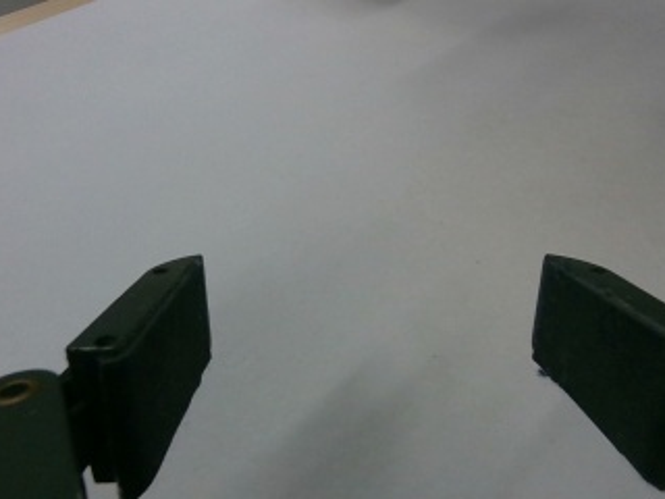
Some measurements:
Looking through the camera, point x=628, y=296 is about 3.0 in away.
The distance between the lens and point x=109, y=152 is 9.1 in.
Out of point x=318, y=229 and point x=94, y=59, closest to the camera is point x=318, y=229.
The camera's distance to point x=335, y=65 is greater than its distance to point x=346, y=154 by 2.1 in.
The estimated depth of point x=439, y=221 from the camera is 7.5 in.
